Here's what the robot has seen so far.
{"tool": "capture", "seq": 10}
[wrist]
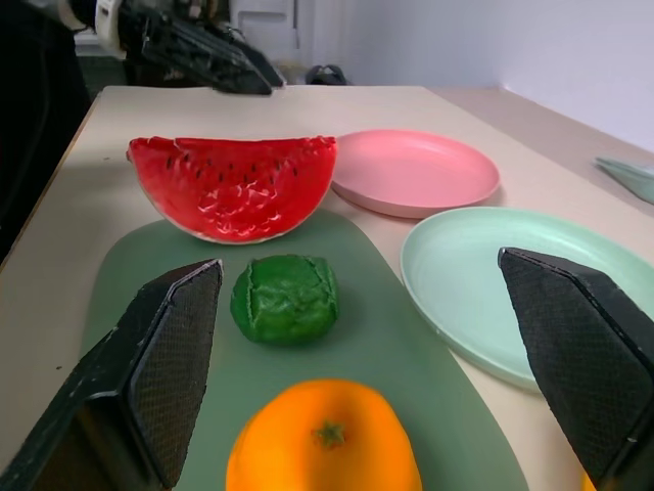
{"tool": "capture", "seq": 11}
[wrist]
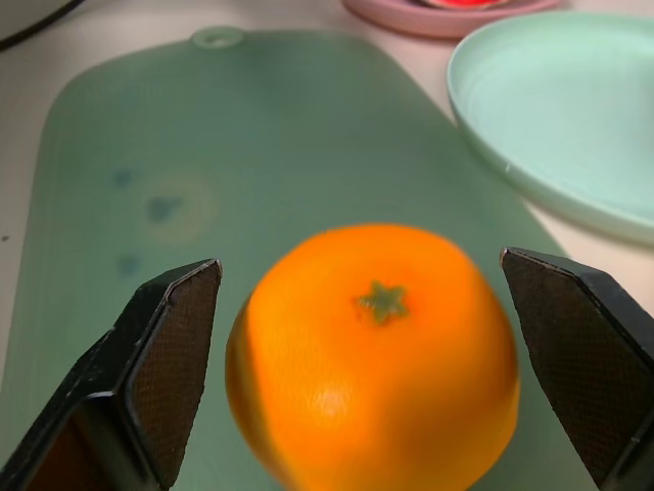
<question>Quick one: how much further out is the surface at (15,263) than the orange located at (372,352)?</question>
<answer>approximately 81 millimetres</answer>
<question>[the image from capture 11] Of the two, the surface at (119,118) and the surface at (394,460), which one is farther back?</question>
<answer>the surface at (119,118)</answer>
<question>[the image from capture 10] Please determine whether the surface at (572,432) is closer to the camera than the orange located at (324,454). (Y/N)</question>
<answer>Y</answer>
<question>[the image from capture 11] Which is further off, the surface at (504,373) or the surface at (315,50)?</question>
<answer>the surface at (315,50)</answer>
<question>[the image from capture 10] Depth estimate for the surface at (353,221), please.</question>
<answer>approximately 369 millimetres</answer>
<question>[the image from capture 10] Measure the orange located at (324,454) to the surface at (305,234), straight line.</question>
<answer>approximately 221 millimetres</answer>
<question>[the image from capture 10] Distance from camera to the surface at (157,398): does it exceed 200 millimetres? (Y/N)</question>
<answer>N</answer>
